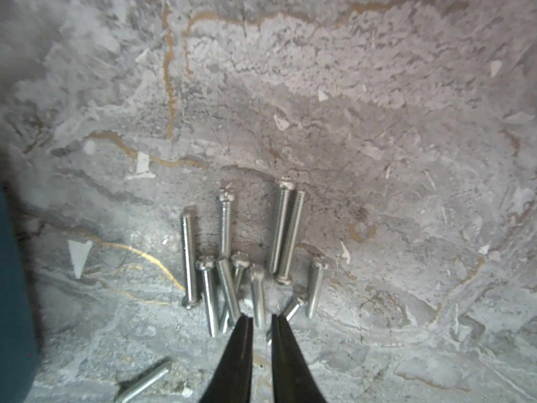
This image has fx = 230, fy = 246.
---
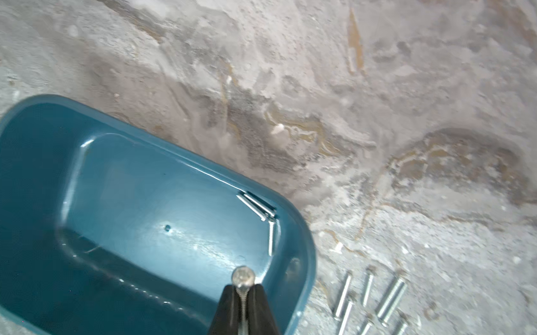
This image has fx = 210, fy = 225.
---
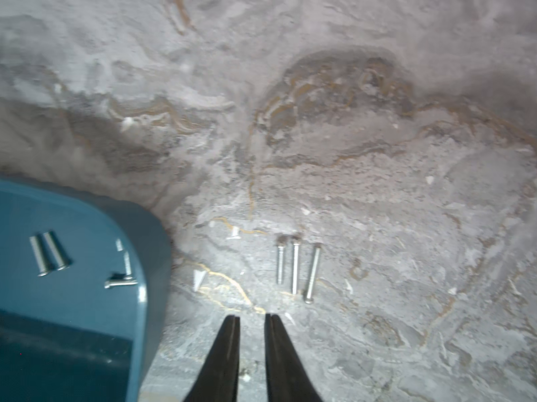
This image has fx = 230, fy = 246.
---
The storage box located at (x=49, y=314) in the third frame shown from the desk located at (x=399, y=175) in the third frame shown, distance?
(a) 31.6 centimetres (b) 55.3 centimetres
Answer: (a)
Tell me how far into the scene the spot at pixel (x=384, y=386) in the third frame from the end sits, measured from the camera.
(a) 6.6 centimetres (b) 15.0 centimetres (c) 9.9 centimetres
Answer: (b)
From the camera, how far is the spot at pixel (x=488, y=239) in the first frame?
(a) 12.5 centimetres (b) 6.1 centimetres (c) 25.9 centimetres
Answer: (a)
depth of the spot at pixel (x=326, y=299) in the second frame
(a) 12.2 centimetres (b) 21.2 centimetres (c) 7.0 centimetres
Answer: (b)
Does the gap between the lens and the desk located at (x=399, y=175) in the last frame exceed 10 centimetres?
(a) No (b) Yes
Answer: (b)
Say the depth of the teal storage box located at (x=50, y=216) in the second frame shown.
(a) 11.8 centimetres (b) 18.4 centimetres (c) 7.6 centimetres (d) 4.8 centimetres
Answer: (b)
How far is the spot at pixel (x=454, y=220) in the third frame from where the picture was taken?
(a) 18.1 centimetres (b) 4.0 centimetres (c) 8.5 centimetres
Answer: (a)
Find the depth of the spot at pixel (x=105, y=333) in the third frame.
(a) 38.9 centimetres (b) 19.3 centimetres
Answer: (b)
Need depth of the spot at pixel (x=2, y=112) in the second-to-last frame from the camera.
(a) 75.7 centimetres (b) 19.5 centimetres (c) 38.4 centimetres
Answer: (b)
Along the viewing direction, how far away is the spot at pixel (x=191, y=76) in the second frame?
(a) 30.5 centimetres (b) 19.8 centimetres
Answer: (b)
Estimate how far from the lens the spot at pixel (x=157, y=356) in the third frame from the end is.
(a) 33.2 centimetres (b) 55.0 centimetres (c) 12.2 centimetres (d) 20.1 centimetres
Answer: (c)
